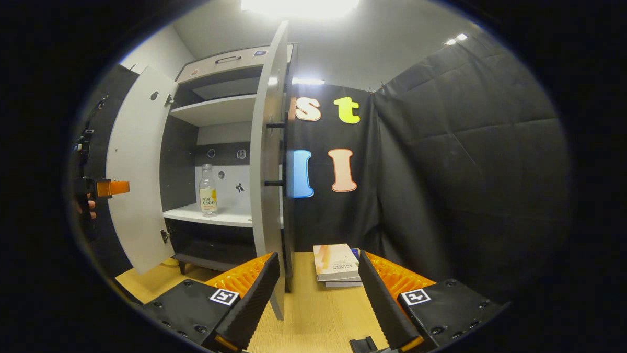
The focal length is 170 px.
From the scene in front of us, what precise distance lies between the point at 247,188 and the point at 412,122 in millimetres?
1013

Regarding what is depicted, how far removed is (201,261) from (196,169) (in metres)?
0.530

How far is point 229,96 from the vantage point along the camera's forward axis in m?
0.704

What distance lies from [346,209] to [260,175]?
894mm

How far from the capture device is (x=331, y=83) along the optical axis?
1.243 meters

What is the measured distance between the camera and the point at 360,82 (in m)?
1.227

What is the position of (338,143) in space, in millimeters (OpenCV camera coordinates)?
(170, -253, 1087)

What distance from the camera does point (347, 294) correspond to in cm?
47.8

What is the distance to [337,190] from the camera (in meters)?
1.032

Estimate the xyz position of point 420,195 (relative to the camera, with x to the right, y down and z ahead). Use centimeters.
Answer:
(58.9, 11.4, 76.3)

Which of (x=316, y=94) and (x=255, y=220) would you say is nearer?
(x=255, y=220)

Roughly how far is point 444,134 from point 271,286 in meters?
0.898

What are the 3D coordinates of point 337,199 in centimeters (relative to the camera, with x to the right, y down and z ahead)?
(15.0, 16.4, 102.1)

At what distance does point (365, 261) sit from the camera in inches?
4.73

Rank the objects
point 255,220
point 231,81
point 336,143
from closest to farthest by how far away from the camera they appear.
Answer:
point 255,220 < point 231,81 < point 336,143

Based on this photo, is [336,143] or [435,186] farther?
[336,143]

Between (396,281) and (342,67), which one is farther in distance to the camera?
(342,67)

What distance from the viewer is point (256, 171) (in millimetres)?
221

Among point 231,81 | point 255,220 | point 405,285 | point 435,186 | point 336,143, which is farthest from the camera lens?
point 336,143

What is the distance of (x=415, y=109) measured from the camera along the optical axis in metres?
0.772

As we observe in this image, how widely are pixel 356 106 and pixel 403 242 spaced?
1.164 meters

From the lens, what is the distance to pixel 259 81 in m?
0.224

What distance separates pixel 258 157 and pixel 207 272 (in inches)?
29.08
